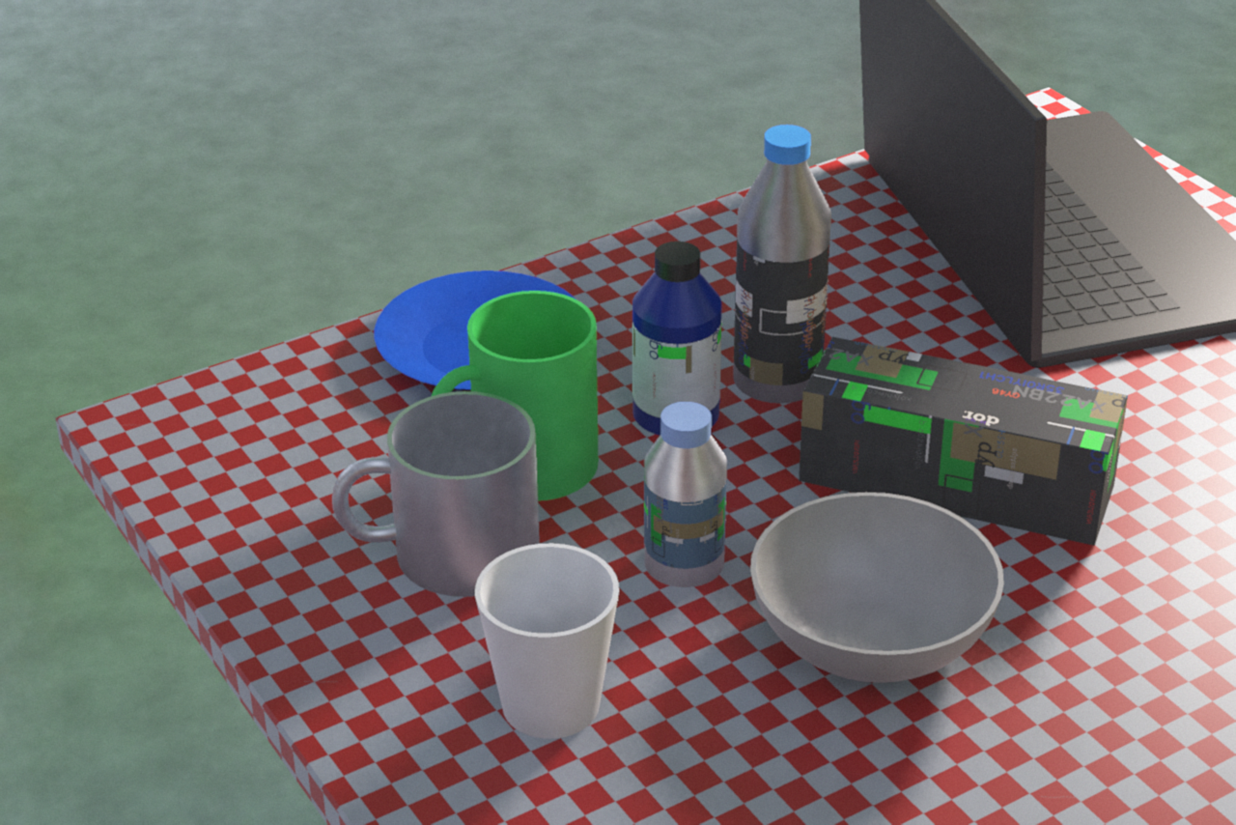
Let me check the distance from the bottle at (675, 337) to the mug at (453, 509).
A. 0.11 m
B. 0.21 m
C. 0.41 m
D. 0.06 m
Answer: B.
Let me check the distance from pixel (354, 422) to pixel (367, 517).
A. 0.11 m
B. 0.06 m
Answer: A.
Let me check the distance from pixel (808, 243) to pixel (72, 318).
A. 0.64 m
B. 1.02 m
C. 0.41 m
D. 1.61 m
Answer: D.
Let me check the distance from pixel (835, 223) to pixel (538, 493).
A. 0.41 m
B. 0.25 m
C. 0.67 m
Answer: A.
what depth is pixel (72, 318) at
A. 0.31 m
B. 1.36 m
C. 2.85 m
D. 0.65 m
Answer: C.
What's the camera's distance to the bottle at (675, 337)?
A. 1.46 m
B. 0.81 m
Answer: A.
How far does the camera sit from pixel (808, 243)?
A. 5.81 m
B. 1.46 m
C. 2.92 m
Answer: B.
